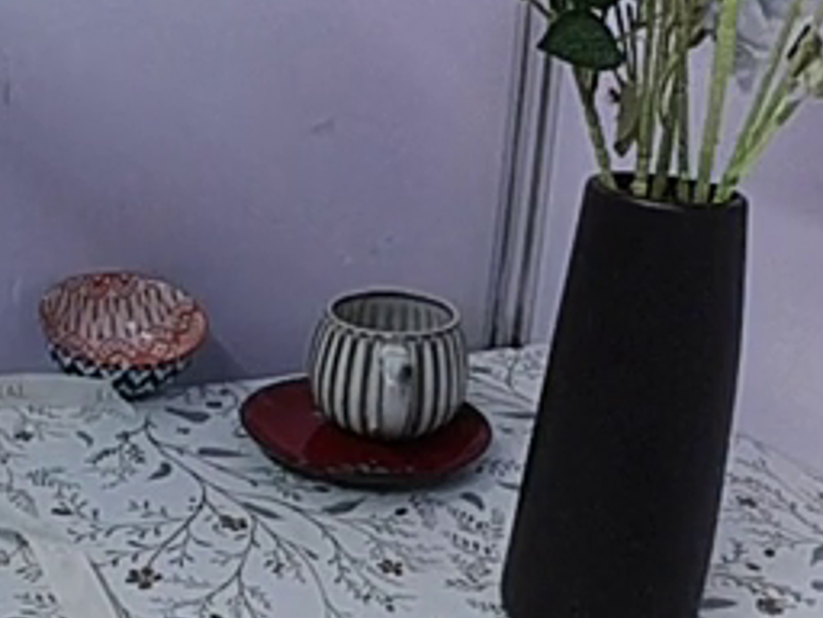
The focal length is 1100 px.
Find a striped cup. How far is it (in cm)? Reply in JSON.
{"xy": [387, 346], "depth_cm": 64.0}
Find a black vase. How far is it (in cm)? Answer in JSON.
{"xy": [615, 523], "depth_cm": 44.3}
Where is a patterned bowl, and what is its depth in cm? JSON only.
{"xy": [130, 329], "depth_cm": 76.0}
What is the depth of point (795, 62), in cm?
38.7
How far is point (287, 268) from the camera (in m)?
0.860
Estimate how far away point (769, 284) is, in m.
0.699
